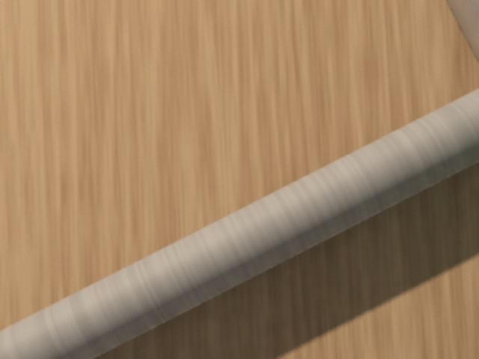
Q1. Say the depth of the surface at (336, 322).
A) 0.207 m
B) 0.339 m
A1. B

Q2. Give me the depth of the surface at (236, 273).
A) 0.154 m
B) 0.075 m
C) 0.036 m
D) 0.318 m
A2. D

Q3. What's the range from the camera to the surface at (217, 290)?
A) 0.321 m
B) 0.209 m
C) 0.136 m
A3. A

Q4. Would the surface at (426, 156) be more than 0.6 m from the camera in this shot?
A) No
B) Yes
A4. A

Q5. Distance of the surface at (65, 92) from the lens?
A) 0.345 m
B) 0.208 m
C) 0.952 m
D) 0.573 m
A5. A

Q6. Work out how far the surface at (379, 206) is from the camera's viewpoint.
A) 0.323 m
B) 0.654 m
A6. A

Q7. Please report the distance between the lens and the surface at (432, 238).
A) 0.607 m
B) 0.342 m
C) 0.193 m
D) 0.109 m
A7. B

